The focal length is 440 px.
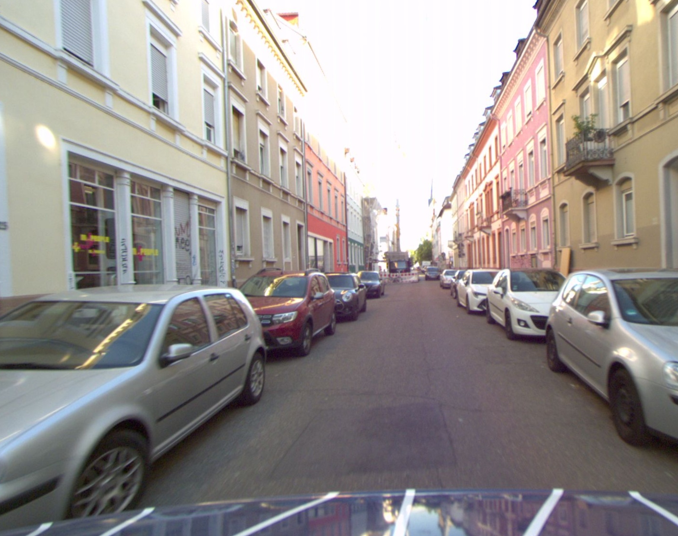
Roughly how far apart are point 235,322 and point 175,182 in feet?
25.1

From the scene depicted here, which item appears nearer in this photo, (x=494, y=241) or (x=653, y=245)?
(x=653, y=245)

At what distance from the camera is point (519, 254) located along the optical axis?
23192mm

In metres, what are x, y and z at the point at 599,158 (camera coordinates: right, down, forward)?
(8.36, -3.48, 12.73)

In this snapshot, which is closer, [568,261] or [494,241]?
[568,261]

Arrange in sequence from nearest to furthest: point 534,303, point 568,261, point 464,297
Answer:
point 534,303 < point 464,297 < point 568,261

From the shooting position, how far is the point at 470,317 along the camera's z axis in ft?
43.6

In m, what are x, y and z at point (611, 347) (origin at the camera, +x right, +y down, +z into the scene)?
(2.52, 0.74, 3.64)

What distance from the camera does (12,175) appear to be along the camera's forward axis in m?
7.47

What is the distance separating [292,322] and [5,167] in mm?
4739

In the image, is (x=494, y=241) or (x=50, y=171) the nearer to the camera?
(x=50, y=171)

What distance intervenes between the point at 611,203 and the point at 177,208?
483 inches

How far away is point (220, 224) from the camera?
14.4m

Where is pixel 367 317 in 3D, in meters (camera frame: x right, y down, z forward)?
(1.12, 1.71, 14.91)

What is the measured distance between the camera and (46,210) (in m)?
8.03

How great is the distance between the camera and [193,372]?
406 centimetres

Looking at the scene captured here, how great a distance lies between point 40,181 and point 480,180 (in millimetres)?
35539

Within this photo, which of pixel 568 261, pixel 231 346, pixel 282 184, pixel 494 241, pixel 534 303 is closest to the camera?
pixel 231 346

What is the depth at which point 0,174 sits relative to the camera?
23.8ft

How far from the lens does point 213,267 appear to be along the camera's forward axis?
14.5m

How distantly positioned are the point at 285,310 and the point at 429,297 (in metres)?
15.2

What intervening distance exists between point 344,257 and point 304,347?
92.5ft

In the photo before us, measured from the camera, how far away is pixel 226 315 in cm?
513
